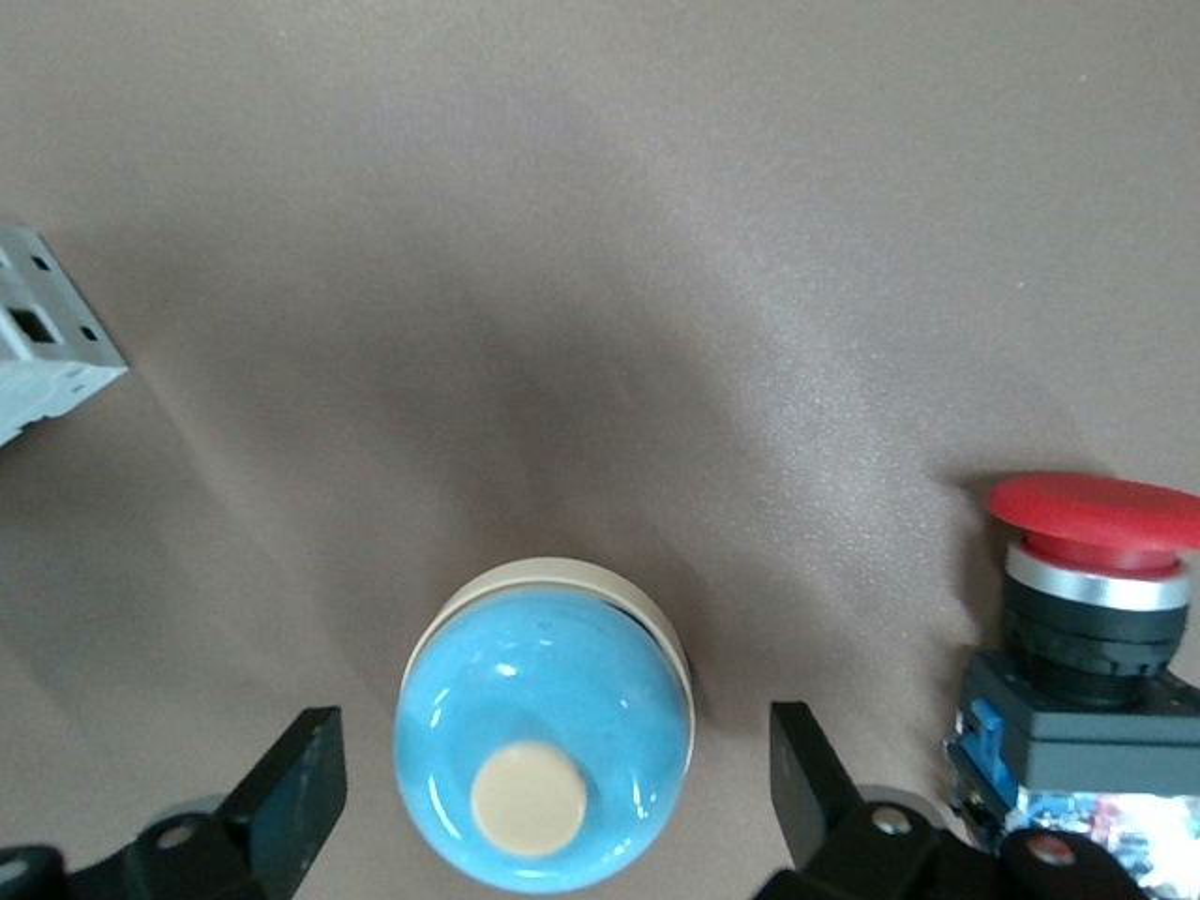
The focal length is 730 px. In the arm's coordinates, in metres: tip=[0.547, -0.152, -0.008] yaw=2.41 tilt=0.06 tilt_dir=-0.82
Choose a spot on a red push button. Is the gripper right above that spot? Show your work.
Red push button: pixel (1088, 599)
Spot straight below the gripper: (556, 716)
Offset right in the picture ≈ 0.097 m
Offset up in the picture ≈ 0.037 m
Picture right, in the arm's axes = (cos(yaw), sin(yaw)) = (cos(2.41), sin(2.41)) = (-0.744, 0.668)
Picture up, in the arm's axes = (-sin(yaw), cos(yaw)) = (-0.668, -0.744)
Move = offset right × picture right + offset up × picture up = 0.097 × (-0.744, 0.668) + 0.037 × (-0.668, -0.744) = (-0.097, 0.037) m
Target = tip + move = (0.547, -0.152) + (-0.097, 0.037) = (0.450, -0.115) m
Distance to move = √((-0.097)² + 0.037²) = 0.104 m
Lined up (within 0.02 m)? 0.104 ≥ 0.02, so no
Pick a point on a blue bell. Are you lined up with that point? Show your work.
Blue bell: pixel (544, 732)
Spot straight below the gripper: (556, 716)
Offset right in the picture ≈ 0.003 m
Offset up in the picture ≈ 0.016 m (measured parallel to the ground, though from here the point appears below the landing spot)
Picture right, in the arm's axes = (cos(yaw), sin(yaw)) = (cos(2.41), sin(2.41)) = (-0.744, 0.668)
Picture up, in the arm's axes = (-sin(yaw), cos(yaw)) = (-0.668, -0.744)
Move = offset right × picture right + offset up × picture up = 0.003 × (-0.744, 0.668) + 0.016 × (-0.668, -0.744) = (-0.013, -0.010) m
Target = tip + move = (0.547, -0.152) + (-0.013, -0.010) = (0.534, -0.162) m
Distance to move = √((-0.013)² + (-0.010)²) = 0.016 m
Lined up (within 0.02 m)? 0.016 < 0.02, so yes
